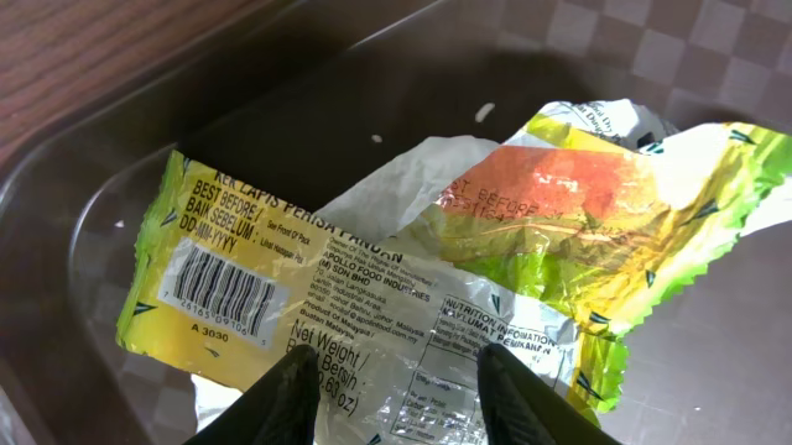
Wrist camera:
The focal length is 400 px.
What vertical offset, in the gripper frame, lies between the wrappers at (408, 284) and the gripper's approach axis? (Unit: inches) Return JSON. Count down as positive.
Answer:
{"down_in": -0.8}
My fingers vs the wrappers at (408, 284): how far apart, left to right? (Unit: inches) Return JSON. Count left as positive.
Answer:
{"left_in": -0.1}
